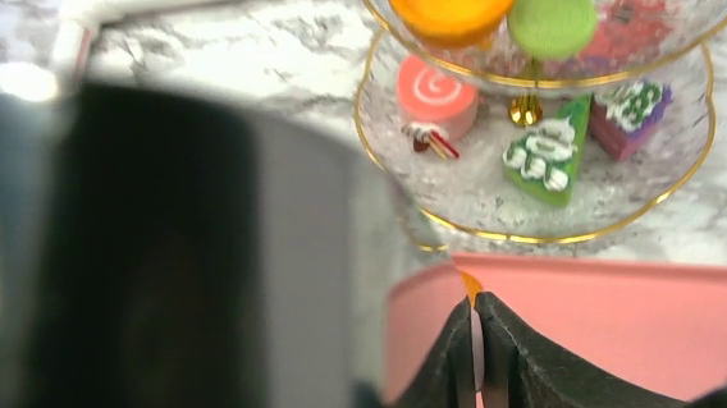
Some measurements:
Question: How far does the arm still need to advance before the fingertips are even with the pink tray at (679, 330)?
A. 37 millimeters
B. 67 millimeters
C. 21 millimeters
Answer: B

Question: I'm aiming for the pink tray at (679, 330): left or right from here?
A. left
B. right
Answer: B

